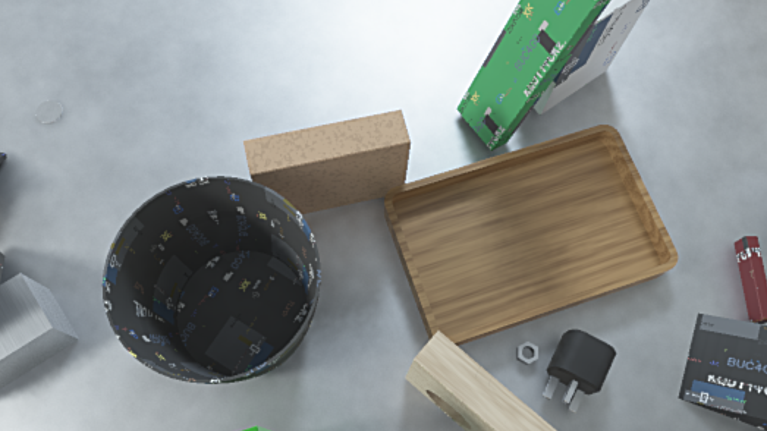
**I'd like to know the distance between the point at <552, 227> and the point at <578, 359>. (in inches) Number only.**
4.8

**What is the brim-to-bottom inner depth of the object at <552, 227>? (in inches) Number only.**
0.7

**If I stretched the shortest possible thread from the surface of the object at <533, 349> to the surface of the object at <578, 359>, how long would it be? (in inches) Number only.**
0.4

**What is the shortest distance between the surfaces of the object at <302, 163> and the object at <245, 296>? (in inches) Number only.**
0.5

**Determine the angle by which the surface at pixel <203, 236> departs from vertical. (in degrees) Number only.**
10

